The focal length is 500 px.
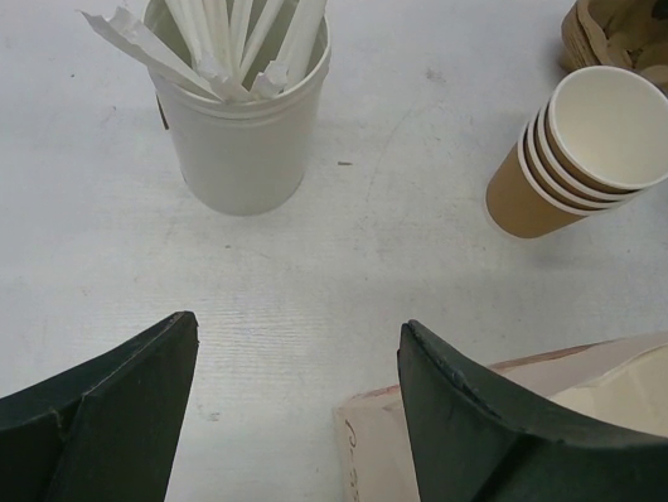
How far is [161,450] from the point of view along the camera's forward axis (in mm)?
114

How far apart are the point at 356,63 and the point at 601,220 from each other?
263 mm

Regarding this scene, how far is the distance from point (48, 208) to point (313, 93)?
0.782 feet

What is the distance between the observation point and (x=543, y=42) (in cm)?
50.6

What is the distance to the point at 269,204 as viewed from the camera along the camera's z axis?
398 mm

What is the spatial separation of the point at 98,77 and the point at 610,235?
18.51 inches

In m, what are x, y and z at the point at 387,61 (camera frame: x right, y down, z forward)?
(0.050, -0.178, 0.474)

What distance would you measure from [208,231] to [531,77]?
13.41 inches

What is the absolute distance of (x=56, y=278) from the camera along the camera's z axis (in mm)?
367

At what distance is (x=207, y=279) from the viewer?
1.258 ft

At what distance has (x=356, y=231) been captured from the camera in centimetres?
41.3

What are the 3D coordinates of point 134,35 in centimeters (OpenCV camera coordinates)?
(-8.9, -9.5, 21.8)

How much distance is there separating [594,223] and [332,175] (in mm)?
236

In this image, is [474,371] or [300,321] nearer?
[474,371]

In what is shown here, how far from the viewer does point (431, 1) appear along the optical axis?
0.504 meters

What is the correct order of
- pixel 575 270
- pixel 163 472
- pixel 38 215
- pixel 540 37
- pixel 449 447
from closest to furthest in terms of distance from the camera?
1. pixel 449 447
2. pixel 163 472
3. pixel 38 215
4. pixel 575 270
5. pixel 540 37

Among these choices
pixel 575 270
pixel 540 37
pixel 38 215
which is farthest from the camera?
pixel 540 37

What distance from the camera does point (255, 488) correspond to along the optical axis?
34.0cm

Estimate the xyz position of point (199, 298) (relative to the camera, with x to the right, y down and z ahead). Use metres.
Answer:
(-0.104, 0.037, 0.378)

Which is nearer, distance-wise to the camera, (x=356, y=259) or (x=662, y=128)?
(x=662, y=128)

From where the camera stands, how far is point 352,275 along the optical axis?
401mm

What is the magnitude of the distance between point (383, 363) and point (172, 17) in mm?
276

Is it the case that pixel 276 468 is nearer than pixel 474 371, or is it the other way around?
pixel 474 371
